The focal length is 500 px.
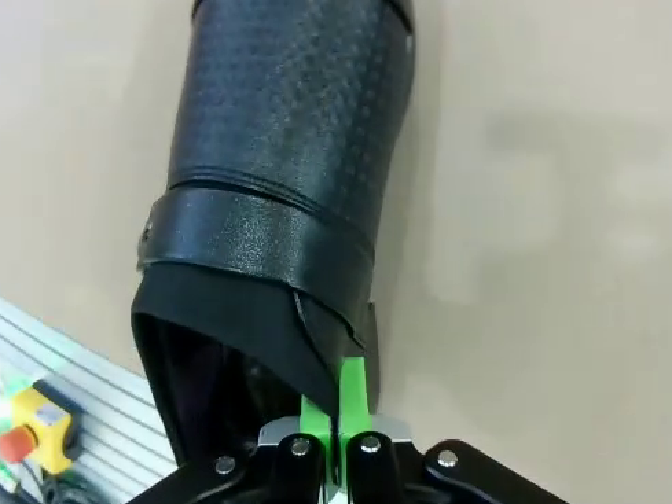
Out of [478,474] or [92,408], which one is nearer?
[478,474]

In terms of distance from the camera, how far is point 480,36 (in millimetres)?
201

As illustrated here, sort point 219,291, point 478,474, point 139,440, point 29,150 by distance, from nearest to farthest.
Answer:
point 478,474
point 219,291
point 29,150
point 139,440

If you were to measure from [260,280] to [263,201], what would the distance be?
0.073 feet

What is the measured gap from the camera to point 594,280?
206 millimetres

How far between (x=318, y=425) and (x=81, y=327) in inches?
9.37

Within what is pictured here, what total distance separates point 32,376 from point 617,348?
61.5cm

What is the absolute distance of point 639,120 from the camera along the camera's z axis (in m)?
0.187

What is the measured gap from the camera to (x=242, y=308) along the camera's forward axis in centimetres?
13.2

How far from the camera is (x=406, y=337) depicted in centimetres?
23.6

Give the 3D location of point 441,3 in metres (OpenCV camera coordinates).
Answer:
(0.048, -0.111, 0.203)

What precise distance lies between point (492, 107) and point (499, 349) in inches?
4.36

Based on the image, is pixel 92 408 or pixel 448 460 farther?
pixel 92 408

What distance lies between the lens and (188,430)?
6.37 inches

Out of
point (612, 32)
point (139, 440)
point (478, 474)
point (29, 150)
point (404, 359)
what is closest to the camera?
point (478, 474)

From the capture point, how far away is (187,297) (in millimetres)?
134

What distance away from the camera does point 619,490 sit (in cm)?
21.7

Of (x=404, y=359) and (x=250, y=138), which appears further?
(x=404, y=359)

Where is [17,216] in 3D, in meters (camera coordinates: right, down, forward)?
(-0.223, -0.025, 0.302)

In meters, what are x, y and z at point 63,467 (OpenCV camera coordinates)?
(-0.322, 0.257, 0.495)

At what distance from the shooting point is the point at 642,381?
20.6 cm

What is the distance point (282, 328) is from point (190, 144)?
6.4cm

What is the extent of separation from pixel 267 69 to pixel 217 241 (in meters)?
0.055
